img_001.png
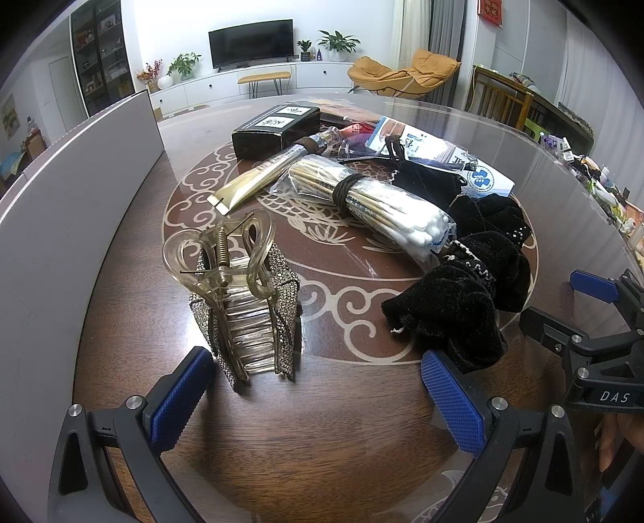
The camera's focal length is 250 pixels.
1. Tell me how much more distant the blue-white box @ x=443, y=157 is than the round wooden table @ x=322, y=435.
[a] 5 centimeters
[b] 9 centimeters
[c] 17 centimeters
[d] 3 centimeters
b
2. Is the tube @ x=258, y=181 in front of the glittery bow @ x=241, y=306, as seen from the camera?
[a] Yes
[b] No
b
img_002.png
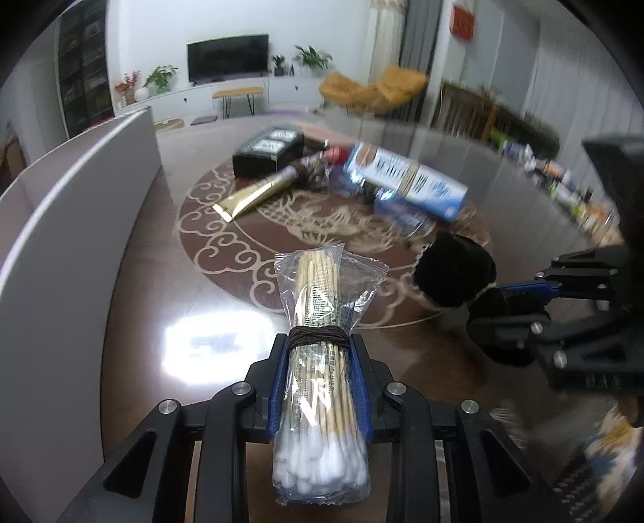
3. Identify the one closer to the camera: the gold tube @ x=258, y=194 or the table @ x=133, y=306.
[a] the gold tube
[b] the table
b
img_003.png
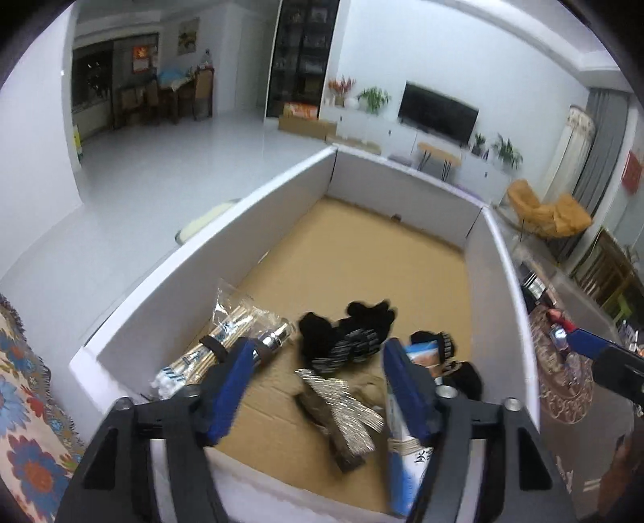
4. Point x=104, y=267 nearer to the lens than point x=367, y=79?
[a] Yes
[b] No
a
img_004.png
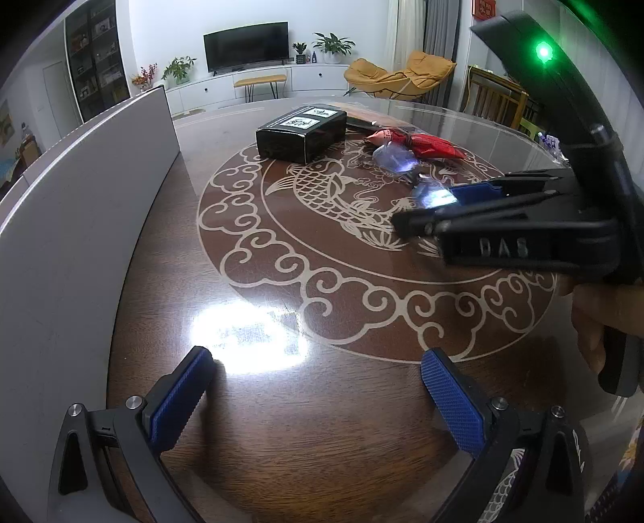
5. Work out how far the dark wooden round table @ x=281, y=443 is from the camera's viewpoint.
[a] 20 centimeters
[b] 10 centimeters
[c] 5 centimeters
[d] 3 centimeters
b
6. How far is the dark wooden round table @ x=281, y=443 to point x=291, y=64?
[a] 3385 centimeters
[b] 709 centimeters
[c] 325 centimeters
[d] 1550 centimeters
c
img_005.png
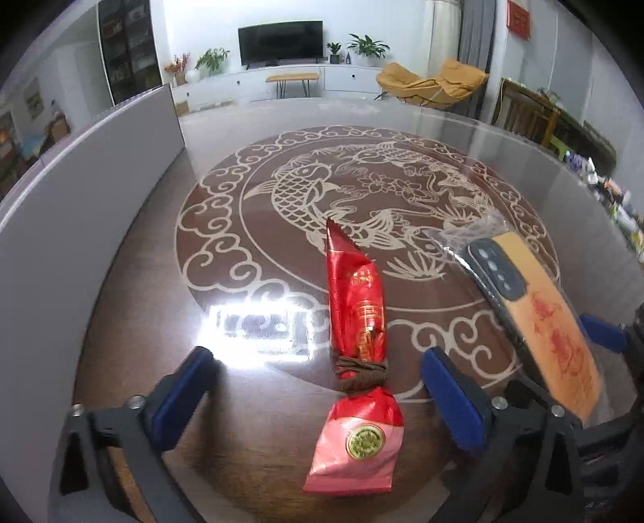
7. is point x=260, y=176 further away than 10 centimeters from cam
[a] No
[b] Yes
b
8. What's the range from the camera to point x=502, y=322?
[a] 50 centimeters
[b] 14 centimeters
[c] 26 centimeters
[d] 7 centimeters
b
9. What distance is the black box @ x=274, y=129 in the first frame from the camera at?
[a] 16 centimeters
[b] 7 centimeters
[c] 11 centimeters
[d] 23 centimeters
d
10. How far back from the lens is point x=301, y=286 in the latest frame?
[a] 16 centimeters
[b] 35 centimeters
a
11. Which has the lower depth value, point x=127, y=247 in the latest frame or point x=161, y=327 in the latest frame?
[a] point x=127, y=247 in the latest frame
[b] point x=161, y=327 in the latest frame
b
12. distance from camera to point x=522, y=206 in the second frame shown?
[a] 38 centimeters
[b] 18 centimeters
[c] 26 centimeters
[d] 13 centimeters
a
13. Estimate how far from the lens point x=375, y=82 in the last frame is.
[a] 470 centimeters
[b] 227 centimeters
b
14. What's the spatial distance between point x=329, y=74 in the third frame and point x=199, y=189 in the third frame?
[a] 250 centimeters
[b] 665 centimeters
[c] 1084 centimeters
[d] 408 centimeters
a
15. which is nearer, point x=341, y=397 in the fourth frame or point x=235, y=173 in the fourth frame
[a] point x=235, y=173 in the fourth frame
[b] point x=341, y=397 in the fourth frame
b
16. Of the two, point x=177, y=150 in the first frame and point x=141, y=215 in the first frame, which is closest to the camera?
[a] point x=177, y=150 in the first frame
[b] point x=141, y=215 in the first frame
b
